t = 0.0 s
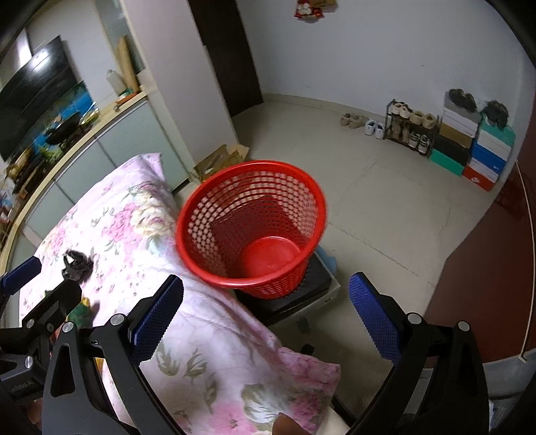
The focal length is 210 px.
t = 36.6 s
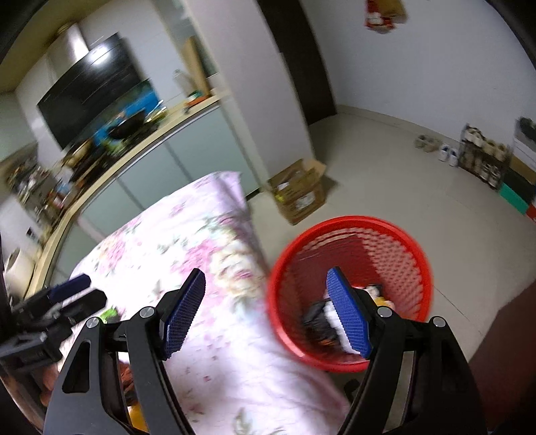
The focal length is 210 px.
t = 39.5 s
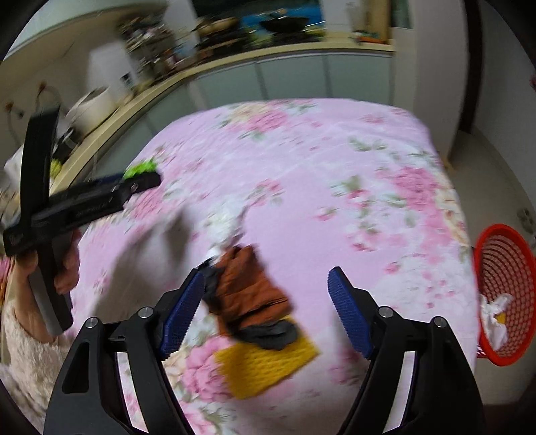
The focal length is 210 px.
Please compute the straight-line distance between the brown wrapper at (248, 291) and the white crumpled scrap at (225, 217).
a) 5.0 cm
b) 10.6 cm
b) 10.6 cm

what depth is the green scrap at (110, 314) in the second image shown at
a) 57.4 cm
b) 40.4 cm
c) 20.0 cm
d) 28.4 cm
d) 28.4 cm

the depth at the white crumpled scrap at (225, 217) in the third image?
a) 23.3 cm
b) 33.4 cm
a) 23.3 cm

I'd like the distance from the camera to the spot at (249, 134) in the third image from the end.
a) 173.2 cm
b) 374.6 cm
a) 173.2 cm

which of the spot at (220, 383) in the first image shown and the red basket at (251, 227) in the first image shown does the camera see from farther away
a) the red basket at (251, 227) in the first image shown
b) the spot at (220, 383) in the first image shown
a) the red basket at (251, 227) in the first image shown

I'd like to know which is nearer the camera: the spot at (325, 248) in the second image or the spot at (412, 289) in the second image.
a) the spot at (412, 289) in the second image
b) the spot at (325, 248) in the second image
a) the spot at (412, 289) in the second image

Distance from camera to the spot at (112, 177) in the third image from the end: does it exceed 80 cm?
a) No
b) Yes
a) No

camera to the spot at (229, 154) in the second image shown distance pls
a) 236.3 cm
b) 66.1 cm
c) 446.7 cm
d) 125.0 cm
d) 125.0 cm

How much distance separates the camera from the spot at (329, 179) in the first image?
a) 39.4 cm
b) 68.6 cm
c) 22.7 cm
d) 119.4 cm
d) 119.4 cm

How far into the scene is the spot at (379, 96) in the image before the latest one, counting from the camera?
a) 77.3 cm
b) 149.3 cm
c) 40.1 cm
b) 149.3 cm

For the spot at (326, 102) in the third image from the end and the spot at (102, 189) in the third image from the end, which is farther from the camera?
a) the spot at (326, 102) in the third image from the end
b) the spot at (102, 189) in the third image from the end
a) the spot at (326, 102) in the third image from the end

